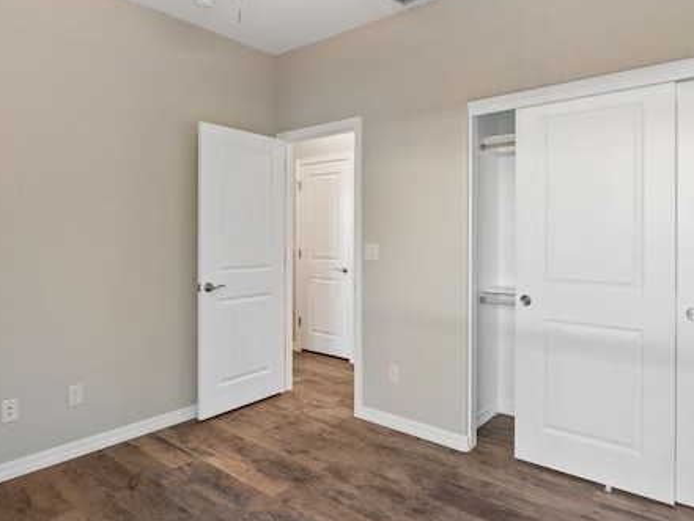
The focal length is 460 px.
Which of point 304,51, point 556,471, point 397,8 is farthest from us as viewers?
point 304,51

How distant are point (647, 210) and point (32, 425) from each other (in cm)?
350

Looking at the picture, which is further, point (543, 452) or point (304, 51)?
point (304, 51)

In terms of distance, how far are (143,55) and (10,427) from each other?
2365 mm

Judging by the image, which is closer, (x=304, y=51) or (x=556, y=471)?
(x=556, y=471)

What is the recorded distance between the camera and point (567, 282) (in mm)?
2456

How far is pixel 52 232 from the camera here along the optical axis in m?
2.72

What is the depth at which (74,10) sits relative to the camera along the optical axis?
275cm

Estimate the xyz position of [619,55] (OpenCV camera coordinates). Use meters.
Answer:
(1.39, -1.04, 2.23)

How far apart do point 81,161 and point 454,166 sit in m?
2.28

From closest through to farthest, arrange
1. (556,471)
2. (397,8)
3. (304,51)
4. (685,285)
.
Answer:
1. (685,285)
2. (556,471)
3. (397,8)
4. (304,51)

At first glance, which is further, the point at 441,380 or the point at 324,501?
the point at 441,380

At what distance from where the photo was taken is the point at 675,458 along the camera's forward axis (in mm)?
2170

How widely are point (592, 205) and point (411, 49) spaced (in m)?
1.56

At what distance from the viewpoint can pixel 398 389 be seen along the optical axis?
317 centimetres

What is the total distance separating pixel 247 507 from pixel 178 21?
311cm

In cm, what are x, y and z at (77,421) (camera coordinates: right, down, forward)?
(-162, 96, 289)

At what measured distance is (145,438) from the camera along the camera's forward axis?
10.2 feet

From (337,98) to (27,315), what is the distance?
2431mm

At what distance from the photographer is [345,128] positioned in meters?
3.40

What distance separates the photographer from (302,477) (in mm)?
2559

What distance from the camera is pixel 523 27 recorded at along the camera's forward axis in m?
2.53

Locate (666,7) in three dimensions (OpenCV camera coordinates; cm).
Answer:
(154, -122, 209)
